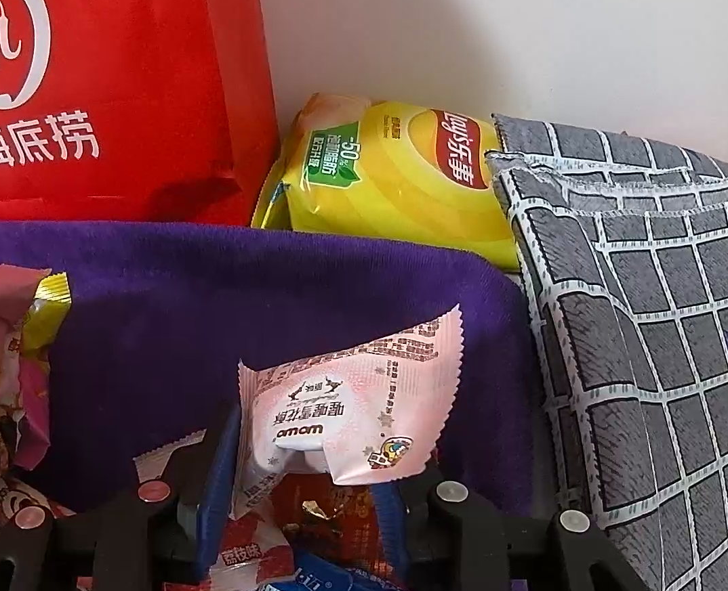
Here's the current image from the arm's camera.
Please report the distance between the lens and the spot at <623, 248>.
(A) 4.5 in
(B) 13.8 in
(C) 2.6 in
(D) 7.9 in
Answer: D
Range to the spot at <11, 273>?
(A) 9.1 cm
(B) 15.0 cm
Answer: A
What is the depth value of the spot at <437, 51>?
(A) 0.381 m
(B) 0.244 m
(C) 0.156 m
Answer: B
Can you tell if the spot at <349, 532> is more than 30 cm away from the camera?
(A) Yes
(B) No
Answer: B
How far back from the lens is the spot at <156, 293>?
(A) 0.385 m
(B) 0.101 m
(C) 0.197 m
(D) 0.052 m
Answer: C
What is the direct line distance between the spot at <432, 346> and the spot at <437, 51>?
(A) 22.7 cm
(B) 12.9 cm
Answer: A
